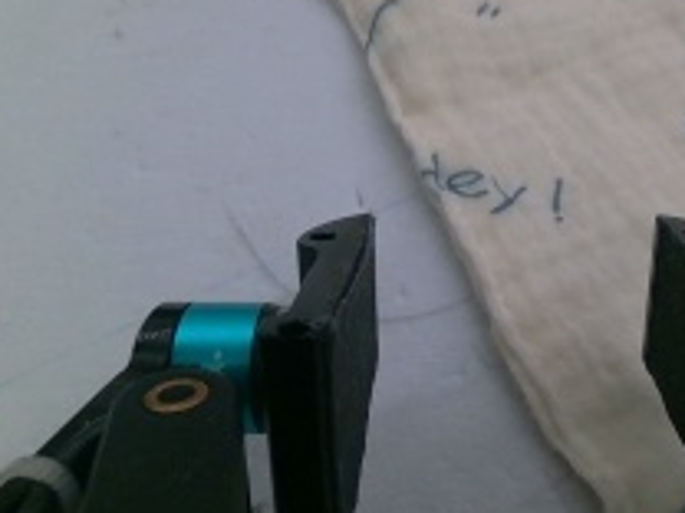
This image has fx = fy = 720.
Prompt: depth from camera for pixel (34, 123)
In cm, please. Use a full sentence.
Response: Along the camera's viewing axis, pixel (34, 123) is 15 centimeters out.

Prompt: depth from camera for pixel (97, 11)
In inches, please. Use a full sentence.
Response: The camera is separated from pixel (97, 11) by 7 inches.

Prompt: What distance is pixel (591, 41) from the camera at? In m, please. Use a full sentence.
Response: The distance between the lens and pixel (591, 41) is 0.16 meters.

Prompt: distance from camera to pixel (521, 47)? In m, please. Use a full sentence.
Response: Along the camera's viewing axis, pixel (521, 47) is 0.16 meters out.

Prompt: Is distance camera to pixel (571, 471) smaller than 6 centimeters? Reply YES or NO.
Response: NO

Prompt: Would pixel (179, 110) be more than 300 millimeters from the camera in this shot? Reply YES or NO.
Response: NO

